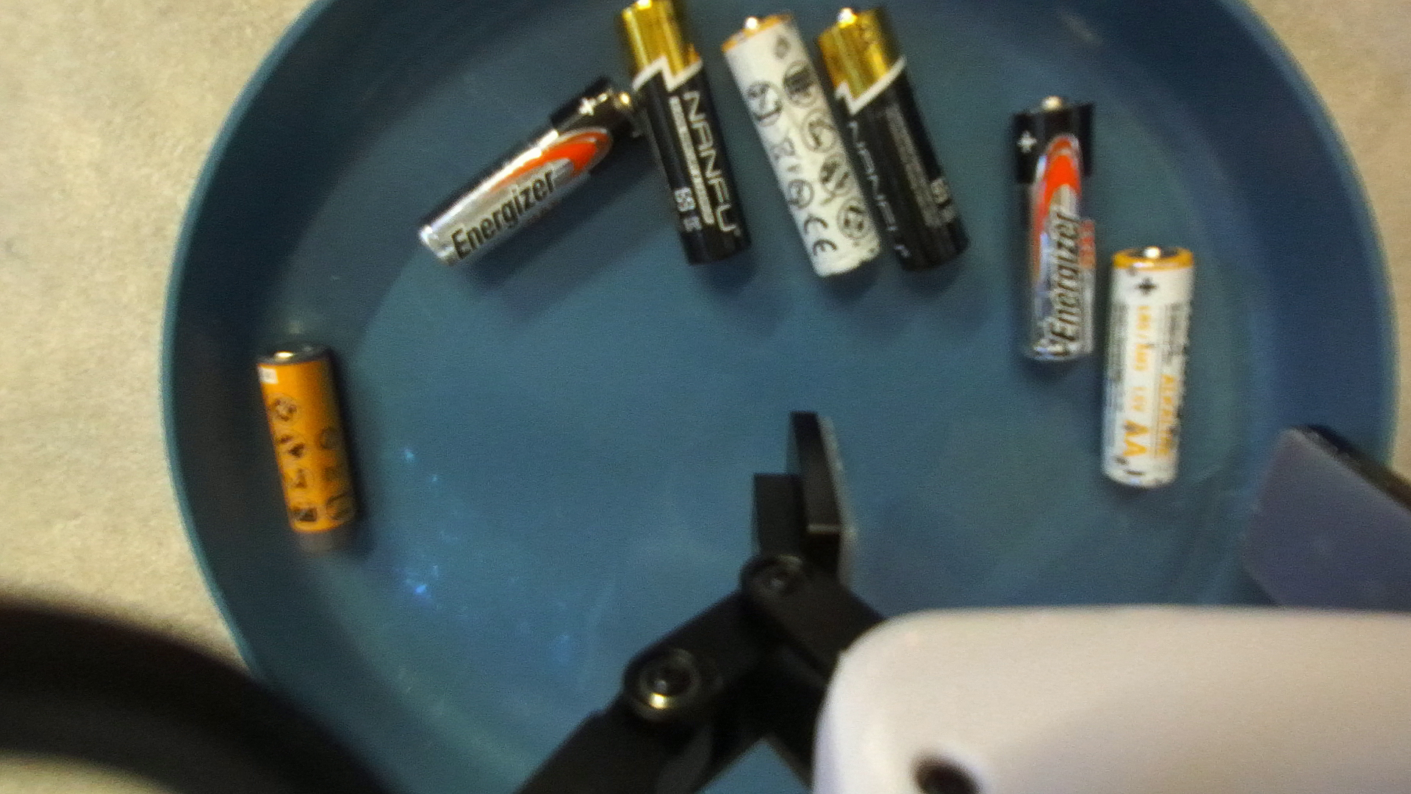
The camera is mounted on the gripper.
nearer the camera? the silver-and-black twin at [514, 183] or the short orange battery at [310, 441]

That would be the silver-and-black twin.

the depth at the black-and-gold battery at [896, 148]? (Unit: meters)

Close to 0.146 meters.

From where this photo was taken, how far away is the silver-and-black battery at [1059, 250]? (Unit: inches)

It's 5.9 inches away.

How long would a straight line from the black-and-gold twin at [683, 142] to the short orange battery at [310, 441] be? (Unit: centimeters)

About 10.7 centimeters, straight-line.

